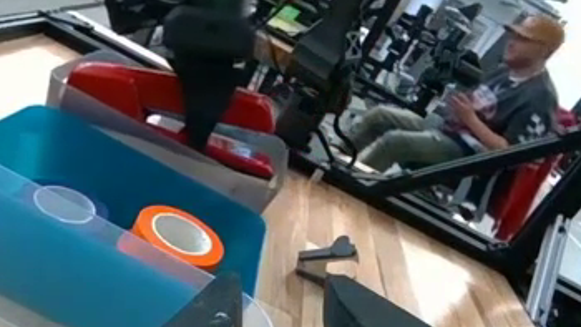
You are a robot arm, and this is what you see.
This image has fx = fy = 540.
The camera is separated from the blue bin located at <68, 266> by 27.3 centimetres.
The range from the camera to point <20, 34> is 66.2 centimetres.
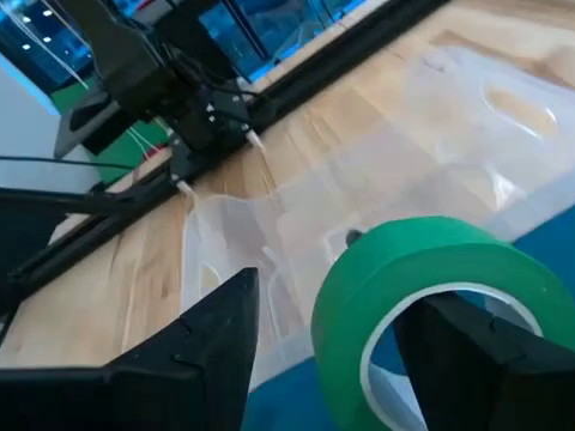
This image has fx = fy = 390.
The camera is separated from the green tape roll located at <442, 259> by 8.1 centimetres.
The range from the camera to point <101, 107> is 86.5 centimetres.
